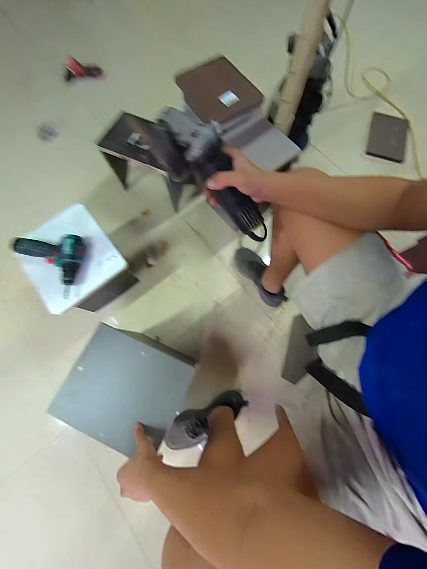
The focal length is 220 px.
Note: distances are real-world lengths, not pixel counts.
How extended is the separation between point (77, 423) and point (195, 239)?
0.734m

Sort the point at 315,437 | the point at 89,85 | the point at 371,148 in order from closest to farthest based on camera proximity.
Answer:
1. the point at 315,437
2. the point at 371,148
3. the point at 89,85

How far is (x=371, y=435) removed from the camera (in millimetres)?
354

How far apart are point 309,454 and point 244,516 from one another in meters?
0.179

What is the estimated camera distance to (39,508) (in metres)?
0.779

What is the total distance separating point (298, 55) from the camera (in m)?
0.644

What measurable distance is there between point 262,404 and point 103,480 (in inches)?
24.16

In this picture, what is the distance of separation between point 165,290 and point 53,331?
452 millimetres

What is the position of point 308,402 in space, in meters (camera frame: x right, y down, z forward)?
(0.197, 0.243, 0.463)

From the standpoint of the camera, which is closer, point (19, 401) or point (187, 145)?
point (187, 145)

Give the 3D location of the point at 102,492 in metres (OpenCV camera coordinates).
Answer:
(-0.380, 0.712, 0.815)

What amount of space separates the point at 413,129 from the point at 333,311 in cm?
143.0

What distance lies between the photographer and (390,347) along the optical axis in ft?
1.016

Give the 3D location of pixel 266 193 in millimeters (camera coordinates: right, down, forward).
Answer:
(94, -164, 384)

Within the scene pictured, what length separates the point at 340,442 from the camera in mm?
360

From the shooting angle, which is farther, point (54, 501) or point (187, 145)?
point (54, 501)

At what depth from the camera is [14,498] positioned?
0.787m

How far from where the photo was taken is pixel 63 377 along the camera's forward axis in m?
0.852

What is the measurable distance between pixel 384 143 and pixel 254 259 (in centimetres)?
100.5

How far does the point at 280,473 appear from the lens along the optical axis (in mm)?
387

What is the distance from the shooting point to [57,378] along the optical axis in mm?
855

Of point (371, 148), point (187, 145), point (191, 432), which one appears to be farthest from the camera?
point (371, 148)

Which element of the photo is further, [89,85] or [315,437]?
[89,85]
